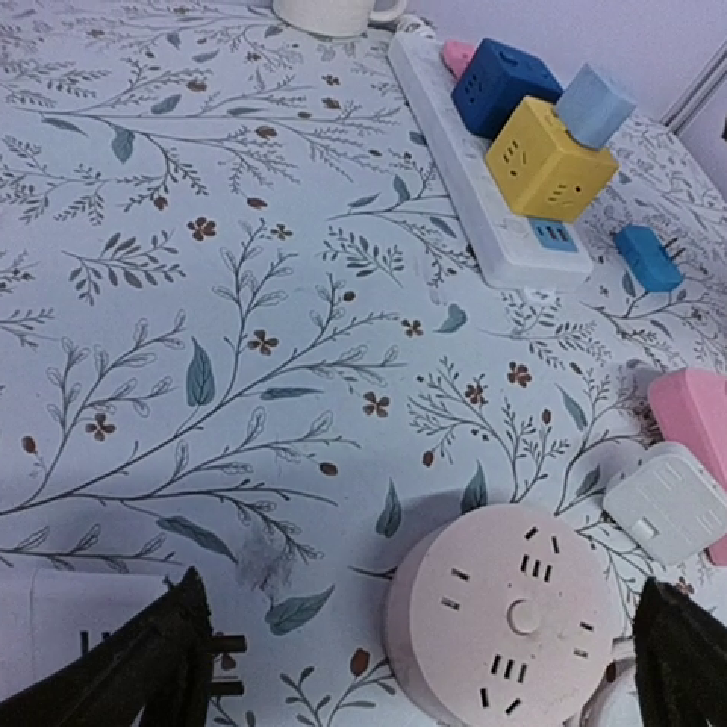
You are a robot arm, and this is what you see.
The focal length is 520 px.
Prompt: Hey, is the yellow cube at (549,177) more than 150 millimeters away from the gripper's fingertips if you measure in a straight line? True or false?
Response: true

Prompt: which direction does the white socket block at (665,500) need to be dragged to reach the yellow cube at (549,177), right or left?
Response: left

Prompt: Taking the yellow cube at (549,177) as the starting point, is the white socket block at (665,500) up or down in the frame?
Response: down

